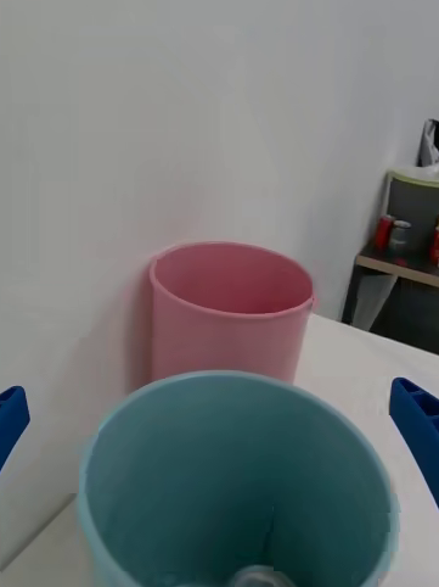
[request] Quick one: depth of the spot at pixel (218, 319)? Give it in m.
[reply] I'd estimate 0.410 meters.
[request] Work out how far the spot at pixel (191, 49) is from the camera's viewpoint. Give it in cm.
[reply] Looks like 43.7 centimeters.
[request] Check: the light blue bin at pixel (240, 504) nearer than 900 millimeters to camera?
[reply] yes
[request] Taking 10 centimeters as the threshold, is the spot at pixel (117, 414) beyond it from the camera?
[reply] yes
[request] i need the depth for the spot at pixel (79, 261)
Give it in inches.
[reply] It's 15.7 inches away.
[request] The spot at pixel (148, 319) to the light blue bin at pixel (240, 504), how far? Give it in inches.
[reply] 8.6 inches or so.
